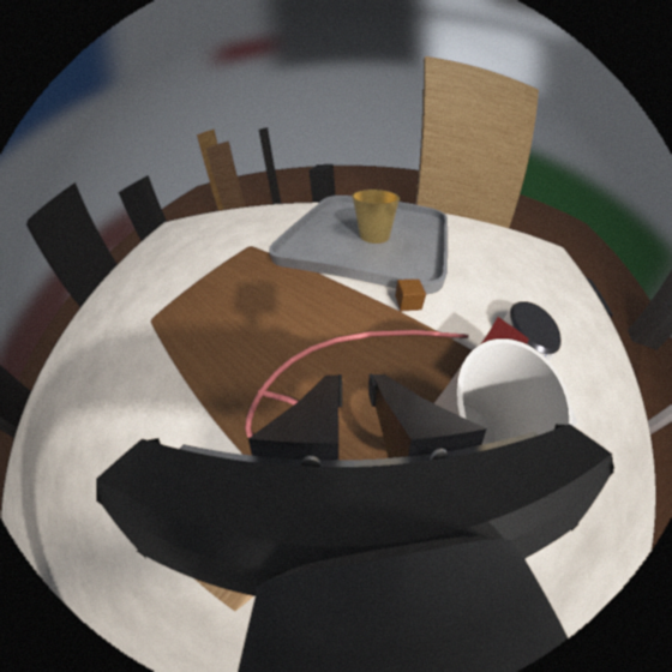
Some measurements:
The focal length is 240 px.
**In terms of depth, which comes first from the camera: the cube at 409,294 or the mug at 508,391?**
mug

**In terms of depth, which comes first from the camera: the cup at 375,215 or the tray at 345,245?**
cup

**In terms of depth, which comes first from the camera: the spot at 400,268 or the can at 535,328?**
can at 535,328

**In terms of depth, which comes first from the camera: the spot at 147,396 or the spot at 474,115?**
spot at 147,396

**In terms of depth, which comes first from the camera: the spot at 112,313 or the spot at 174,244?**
spot at 112,313

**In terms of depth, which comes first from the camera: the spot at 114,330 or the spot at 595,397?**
spot at 595,397

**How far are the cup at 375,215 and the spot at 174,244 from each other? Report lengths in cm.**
50.9

